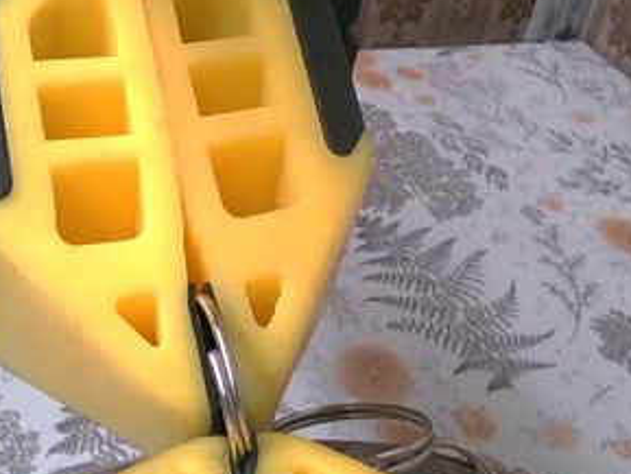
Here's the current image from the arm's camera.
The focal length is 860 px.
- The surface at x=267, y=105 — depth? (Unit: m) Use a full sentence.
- The distance from the camera to the surface at x=267, y=105 is 0.11 m.
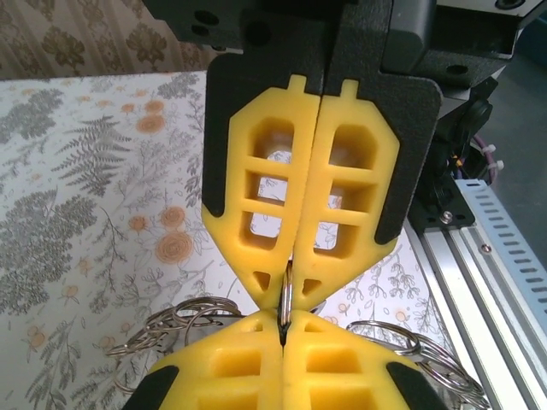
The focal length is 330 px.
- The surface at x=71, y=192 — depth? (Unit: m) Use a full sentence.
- The distance from the camera to the surface at x=71, y=192 is 0.40 m.
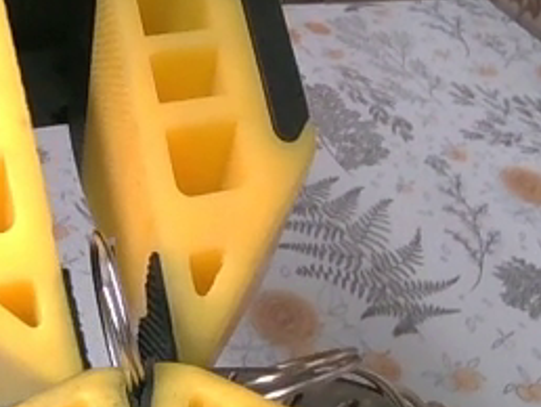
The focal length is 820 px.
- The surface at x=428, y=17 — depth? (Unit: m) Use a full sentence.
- The distance from the camera to the surface at x=428, y=17 is 0.80 m.
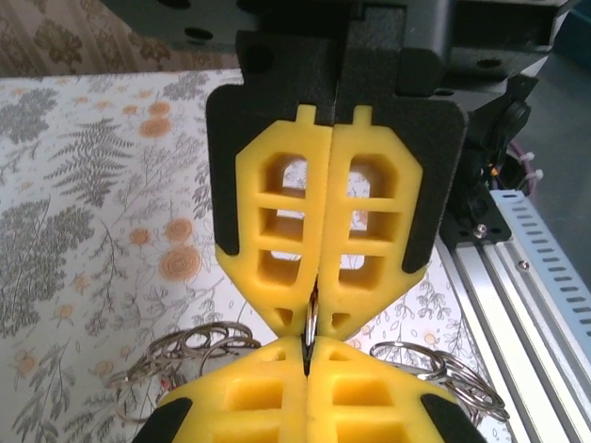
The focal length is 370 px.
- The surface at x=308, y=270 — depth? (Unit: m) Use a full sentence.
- The distance from the camera to the surface at x=308, y=270 is 0.09 m.
